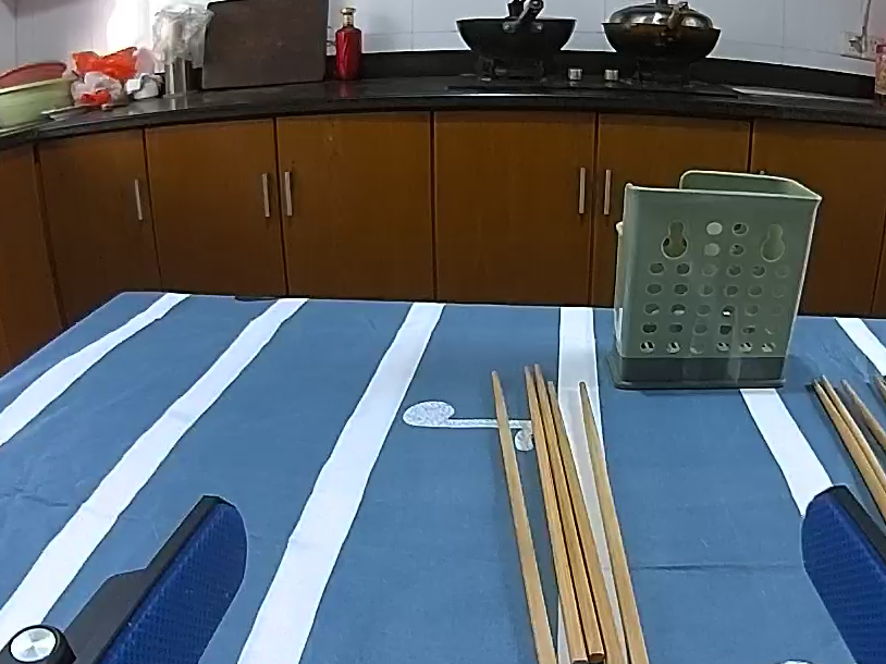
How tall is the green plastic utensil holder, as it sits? It stands 14.2 cm high.
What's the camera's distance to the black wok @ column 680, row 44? The black wok @ column 680, row 44 sits about 164.9 cm away.
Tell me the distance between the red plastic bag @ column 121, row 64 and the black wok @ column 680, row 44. About 178.1 cm, straight-line.
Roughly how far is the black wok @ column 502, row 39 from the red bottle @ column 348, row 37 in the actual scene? My estimate is 56.6 cm.
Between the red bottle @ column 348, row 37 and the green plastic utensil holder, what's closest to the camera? The green plastic utensil holder is the nearer one.
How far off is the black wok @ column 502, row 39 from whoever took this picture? Close to 162.6 cm.
